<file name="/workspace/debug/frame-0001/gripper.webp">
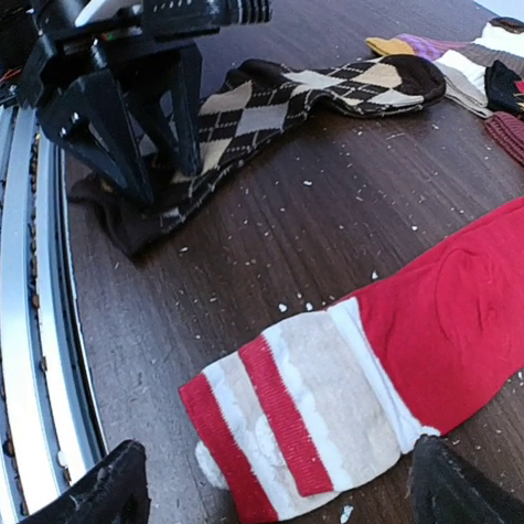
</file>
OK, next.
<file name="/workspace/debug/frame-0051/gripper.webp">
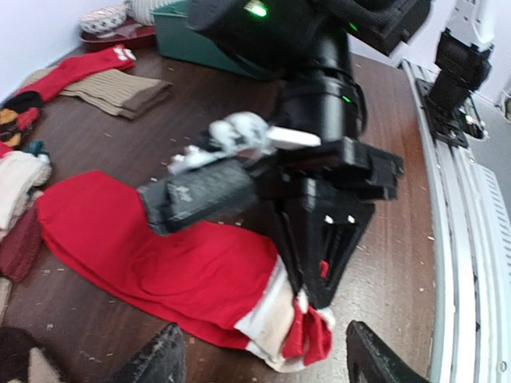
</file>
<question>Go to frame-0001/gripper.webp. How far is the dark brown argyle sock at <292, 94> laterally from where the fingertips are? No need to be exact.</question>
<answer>0.01 m right.</answer>
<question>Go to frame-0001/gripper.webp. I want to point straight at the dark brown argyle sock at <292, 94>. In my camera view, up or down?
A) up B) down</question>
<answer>A)</answer>
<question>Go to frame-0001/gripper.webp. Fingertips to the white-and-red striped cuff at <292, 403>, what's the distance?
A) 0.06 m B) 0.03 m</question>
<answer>A)</answer>
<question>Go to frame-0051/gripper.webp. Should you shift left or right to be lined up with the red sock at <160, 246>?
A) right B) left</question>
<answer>B)</answer>
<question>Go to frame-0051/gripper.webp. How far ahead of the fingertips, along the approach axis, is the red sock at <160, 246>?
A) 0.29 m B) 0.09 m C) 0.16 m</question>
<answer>B)</answer>
